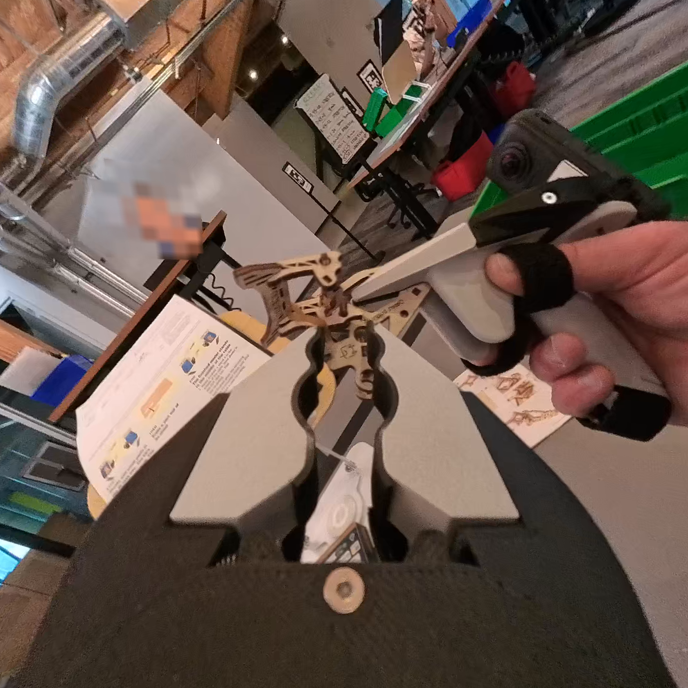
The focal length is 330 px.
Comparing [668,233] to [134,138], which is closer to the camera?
[668,233]

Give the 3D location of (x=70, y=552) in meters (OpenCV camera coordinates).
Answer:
(-1.196, 0.923, 1.403)

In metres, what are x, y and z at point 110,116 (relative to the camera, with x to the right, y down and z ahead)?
(-2.587, -2.488, 3.847)

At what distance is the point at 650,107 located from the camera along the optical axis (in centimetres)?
42.0

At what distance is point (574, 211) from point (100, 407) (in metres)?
0.675

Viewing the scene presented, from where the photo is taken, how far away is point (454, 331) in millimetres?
180

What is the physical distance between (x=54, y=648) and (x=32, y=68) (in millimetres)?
3796

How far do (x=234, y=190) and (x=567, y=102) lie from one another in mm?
3811

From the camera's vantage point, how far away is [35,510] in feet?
12.251

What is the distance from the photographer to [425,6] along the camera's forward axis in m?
2.669

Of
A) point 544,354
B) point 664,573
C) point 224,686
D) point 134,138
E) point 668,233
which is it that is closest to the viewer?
point 224,686

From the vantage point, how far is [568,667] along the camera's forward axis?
3.9 cm

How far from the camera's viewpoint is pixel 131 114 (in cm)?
399.1

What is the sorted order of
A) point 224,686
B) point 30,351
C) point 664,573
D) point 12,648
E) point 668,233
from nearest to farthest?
point 224,686
point 668,233
point 664,573
point 30,351
point 12,648

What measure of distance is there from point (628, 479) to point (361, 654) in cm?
33.6

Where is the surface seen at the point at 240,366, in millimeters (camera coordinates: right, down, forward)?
(-145, 36, 465)

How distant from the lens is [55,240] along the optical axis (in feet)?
10.990

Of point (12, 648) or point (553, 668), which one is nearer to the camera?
point (553, 668)

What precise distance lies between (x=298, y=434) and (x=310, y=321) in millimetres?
85

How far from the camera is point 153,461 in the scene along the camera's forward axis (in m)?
0.073

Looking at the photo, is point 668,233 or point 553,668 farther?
point 668,233

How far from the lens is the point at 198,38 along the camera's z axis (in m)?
4.168

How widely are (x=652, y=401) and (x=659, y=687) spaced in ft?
0.504
